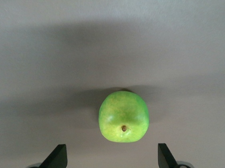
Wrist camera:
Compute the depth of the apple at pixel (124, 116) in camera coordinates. Around 21.7 centimetres.
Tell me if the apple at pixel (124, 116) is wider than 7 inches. No
